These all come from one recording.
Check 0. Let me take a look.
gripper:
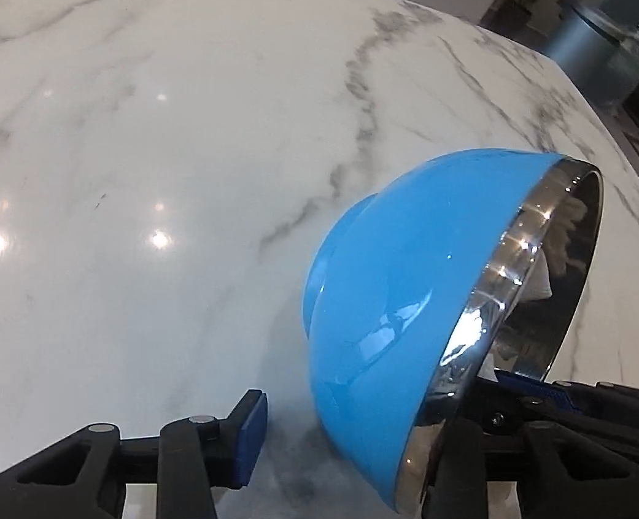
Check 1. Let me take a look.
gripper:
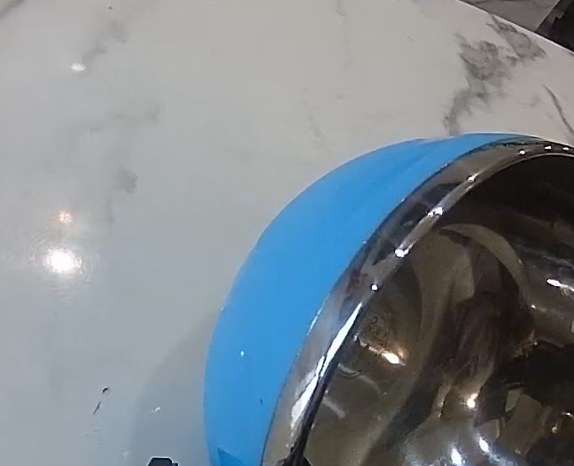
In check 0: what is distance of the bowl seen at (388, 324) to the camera About 0.094 m from the camera.
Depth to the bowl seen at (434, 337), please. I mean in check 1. Somewhere near 0.170 m.
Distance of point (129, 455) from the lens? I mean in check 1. Somewhere near 0.175 m.
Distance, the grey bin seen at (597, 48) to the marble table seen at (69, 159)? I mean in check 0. I get 1.839 m.
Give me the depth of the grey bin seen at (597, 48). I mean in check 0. I'd say 1.381 m.
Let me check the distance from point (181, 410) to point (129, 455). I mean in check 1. Straight line: 0.022 m.
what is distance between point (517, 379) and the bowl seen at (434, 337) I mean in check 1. Just about 0.029 m.
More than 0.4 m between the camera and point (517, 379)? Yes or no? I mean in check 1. no
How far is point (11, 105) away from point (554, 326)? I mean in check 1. Looks like 0.201 m.
